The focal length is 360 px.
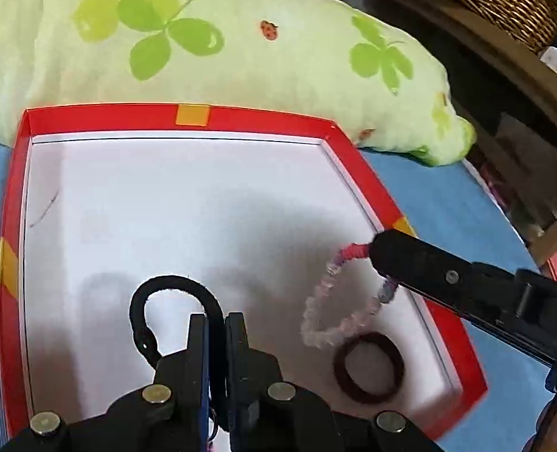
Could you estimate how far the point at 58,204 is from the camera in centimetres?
18.2

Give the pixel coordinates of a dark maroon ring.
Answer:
[368,371]

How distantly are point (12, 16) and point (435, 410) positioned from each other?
1.328 ft

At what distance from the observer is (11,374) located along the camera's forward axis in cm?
10.3

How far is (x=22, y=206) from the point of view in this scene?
0.17 m

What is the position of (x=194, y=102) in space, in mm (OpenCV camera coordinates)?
(-65, -100, 268)

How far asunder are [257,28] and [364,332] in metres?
0.25

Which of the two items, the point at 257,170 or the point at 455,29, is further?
the point at 455,29

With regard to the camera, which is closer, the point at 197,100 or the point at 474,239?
the point at 197,100

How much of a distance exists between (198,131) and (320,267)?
0.459 ft

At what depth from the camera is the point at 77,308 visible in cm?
15.1

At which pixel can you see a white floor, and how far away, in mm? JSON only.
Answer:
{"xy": [100, 221], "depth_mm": 188}

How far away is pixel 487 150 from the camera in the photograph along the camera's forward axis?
751 millimetres

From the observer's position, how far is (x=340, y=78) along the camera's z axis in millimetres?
313

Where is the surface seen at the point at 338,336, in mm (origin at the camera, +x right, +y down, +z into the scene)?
(37, 65, 203)

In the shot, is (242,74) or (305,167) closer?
(242,74)

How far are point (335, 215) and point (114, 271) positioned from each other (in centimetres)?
17.1

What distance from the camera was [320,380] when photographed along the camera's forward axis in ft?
0.60

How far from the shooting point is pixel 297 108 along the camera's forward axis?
12.14 inches

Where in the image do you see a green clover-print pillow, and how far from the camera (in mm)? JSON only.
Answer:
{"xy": [118, 27], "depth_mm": 218}
